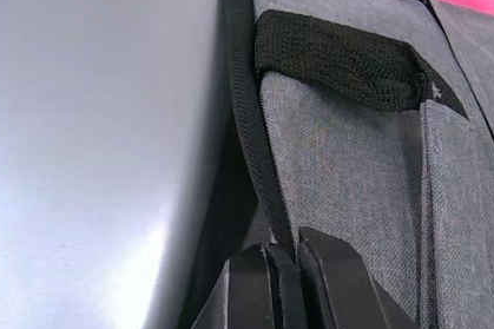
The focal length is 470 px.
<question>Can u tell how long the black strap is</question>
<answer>Judging from the image, the black strap is about 0.050 m long.</answer>
